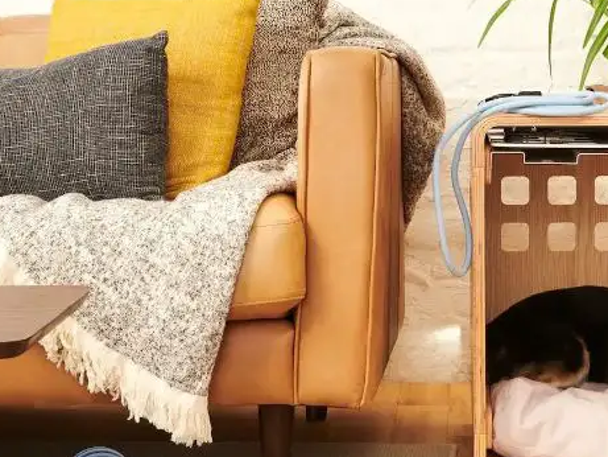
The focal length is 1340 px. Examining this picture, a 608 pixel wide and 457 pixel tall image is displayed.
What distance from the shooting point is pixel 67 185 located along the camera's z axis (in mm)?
2275

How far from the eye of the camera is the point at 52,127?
229cm

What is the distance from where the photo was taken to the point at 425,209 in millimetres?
3007

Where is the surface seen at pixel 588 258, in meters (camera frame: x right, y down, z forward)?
(0.54, 0.06, 2.52)

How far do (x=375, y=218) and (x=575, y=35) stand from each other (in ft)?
3.76

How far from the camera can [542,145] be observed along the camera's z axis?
6.90 ft

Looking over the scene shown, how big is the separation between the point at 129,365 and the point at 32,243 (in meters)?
0.23

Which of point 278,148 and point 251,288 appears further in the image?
point 278,148

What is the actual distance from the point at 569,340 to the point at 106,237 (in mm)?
831

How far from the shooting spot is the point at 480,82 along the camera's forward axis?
3.00 metres

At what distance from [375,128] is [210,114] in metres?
0.48

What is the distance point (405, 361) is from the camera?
3.03 metres

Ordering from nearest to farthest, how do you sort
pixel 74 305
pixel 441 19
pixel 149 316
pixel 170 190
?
pixel 74 305
pixel 149 316
pixel 170 190
pixel 441 19

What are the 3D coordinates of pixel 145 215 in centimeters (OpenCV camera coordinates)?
(-23, -2, 201)

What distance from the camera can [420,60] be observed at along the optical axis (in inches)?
91.7

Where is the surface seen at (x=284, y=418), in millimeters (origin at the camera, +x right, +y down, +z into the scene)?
(-30, 293, 2084)

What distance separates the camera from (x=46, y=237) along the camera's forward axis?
6.57ft

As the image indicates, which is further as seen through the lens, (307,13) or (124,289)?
(307,13)

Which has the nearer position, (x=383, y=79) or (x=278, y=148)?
(x=383, y=79)

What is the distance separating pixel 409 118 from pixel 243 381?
1.97 feet

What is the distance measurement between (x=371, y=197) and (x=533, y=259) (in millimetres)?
618

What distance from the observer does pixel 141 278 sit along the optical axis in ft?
6.46

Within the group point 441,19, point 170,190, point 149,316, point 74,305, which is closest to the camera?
point 74,305
